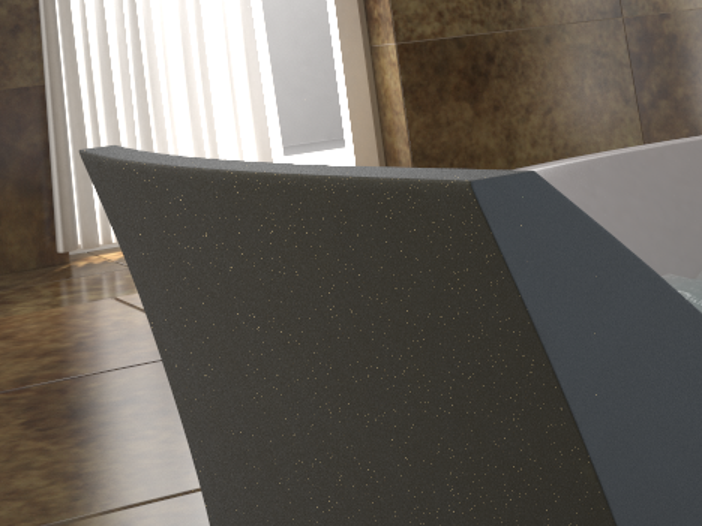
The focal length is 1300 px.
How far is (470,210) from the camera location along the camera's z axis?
0.31 meters

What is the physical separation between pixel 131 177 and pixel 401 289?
17 centimetres

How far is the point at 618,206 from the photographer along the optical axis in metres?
1.53

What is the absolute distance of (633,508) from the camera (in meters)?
0.32

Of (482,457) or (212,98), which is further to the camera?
(212,98)

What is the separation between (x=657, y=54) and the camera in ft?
10.8

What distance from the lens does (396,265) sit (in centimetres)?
34

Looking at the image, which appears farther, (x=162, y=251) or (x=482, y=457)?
(x=162, y=251)

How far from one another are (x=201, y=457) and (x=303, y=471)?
0.49 ft

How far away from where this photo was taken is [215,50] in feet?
9.07

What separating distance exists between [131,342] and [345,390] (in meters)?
0.86

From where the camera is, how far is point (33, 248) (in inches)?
104

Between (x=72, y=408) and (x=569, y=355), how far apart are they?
2.48 ft

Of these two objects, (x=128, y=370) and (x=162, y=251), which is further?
(x=128, y=370)

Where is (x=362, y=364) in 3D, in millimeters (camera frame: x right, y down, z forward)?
(2, 26, 382)

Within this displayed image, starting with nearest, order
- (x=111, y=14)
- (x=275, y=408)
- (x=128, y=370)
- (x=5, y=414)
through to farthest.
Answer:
(x=275, y=408) < (x=5, y=414) < (x=128, y=370) < (x=111, y=14)

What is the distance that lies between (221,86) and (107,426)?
6.14 ft

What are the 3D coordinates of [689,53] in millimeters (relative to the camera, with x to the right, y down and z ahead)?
(842, -514, 3341)

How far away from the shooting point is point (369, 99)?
3.06 m

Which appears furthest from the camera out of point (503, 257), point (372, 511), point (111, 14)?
point (111, 14)

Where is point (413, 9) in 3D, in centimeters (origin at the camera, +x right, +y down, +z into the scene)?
(15, -56, 298)

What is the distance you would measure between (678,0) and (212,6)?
4.11ft

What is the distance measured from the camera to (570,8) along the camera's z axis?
10.4ft
